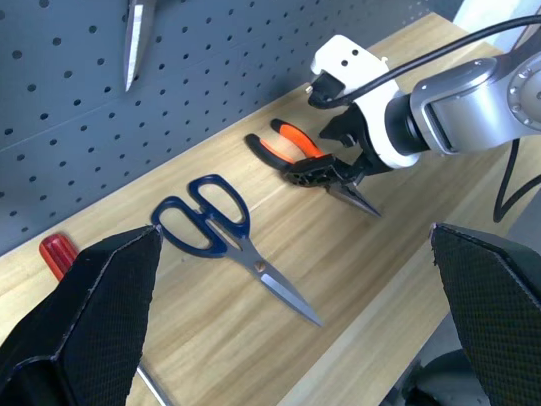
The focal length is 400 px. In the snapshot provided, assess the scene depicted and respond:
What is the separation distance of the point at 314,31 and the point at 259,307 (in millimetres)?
305

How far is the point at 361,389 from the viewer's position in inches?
11.79

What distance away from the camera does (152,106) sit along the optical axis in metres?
0.338

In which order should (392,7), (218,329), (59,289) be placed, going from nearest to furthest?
(59,289)
(218,329)
(392,7)

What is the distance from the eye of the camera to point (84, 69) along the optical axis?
0.268 meters

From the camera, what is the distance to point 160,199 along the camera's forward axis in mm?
372

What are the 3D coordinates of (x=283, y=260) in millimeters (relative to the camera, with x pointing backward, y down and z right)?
(-351, 51, 11)

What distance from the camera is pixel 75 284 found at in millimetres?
69

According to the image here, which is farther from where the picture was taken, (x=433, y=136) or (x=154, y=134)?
(x=154, y=134)

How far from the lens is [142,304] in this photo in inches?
3.44

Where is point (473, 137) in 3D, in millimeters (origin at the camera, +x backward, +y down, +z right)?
(-273, -45, 139)

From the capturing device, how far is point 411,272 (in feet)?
1.187

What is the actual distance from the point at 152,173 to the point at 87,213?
7.3 centimetres

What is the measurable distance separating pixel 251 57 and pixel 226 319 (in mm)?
251

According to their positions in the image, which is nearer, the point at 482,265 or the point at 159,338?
the point at 482,265

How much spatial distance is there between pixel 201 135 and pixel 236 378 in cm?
24.2

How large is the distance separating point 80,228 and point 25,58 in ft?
0.513

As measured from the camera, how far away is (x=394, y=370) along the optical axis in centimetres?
31.1

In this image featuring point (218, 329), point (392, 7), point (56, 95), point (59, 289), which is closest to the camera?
point (59, 289)

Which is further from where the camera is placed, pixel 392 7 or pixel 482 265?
pixel 392 7

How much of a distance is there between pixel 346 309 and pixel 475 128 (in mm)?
172

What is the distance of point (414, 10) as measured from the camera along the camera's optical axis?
59.1cm

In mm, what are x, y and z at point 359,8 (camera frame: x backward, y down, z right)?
(-473, -234, 106)
